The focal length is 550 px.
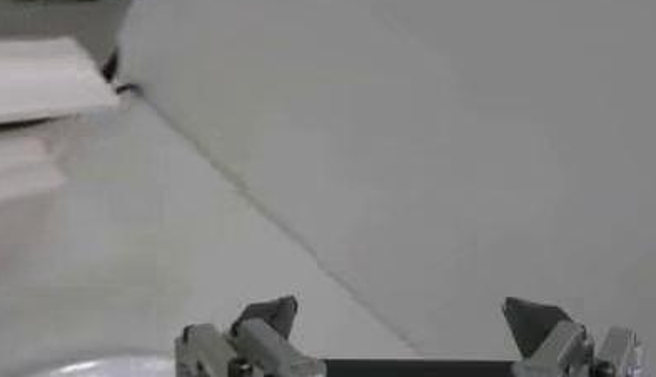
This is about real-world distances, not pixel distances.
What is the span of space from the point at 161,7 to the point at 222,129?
15.9cm

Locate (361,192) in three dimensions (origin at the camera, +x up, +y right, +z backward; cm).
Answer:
(-0.4, 3.5, -55.3)

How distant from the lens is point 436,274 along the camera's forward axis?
52.8 centimetres

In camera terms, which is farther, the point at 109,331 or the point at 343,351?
the point at 343,351

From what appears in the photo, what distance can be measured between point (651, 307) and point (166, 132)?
1.558ft

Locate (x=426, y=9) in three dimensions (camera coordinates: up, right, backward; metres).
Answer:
(0.158, 0.088, -0.473)

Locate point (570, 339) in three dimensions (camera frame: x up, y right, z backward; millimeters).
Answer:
(-48, 77, -167)

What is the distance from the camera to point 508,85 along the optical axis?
448 millimetres

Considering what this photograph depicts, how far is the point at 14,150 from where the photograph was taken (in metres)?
0.28

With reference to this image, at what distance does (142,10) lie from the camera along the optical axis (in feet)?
2.11

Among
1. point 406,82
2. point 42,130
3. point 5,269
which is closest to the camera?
point 42,130

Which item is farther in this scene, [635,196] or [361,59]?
[361,59]

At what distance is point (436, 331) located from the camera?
543 mm

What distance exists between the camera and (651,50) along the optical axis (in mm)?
383

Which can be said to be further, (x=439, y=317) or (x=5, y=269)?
(x=439, y=317)

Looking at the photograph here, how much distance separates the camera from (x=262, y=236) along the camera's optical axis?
21.15 inches

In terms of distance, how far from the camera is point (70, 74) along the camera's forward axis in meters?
0.25

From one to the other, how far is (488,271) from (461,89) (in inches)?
6.67

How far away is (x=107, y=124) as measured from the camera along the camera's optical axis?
0.53m

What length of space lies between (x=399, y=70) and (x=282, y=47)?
0.441 ft

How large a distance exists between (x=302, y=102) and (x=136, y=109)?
0.17 meters

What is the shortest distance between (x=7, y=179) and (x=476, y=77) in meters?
0.35

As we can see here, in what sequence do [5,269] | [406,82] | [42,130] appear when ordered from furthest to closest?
[406,82], [5,269], [42,130]
